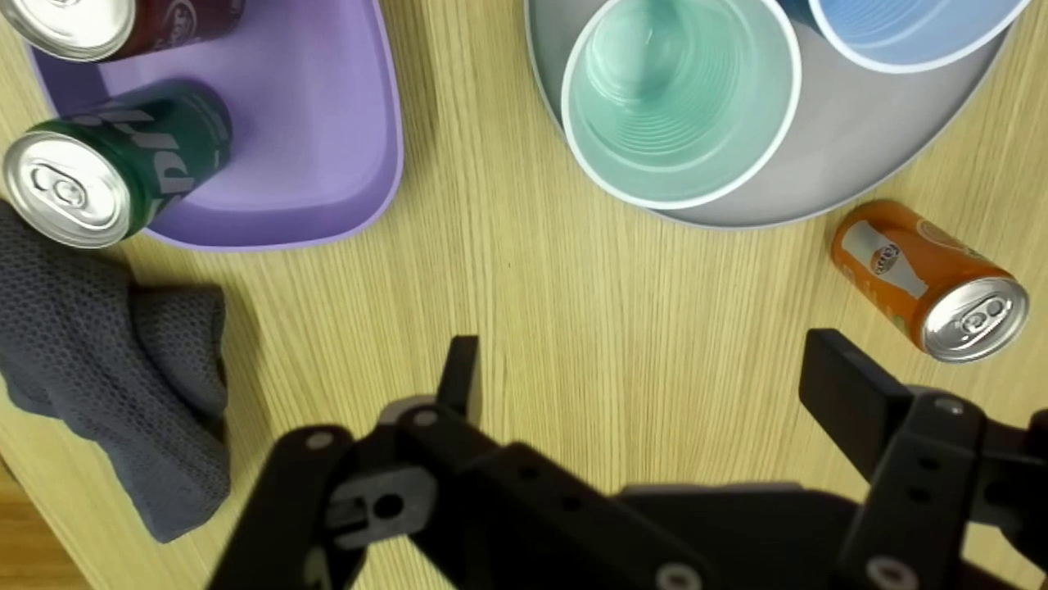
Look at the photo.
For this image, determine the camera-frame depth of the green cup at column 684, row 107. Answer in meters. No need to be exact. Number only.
0.32
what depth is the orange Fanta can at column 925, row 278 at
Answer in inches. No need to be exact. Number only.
12
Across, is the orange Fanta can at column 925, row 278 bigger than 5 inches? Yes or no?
No
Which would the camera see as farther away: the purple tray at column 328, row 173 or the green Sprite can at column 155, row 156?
purple tray
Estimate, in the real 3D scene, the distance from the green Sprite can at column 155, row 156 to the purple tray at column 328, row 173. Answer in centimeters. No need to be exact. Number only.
10
